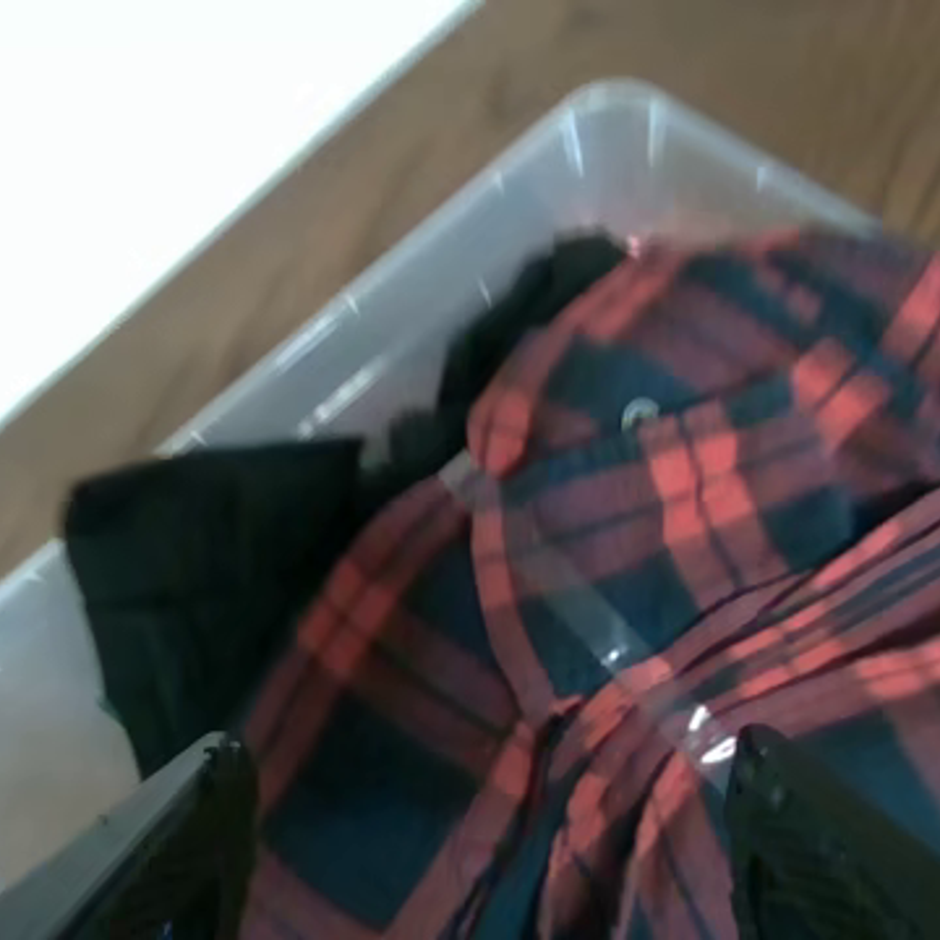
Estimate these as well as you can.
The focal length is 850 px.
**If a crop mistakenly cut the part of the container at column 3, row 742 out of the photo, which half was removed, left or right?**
left

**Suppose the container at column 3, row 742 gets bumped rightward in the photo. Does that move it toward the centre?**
yes

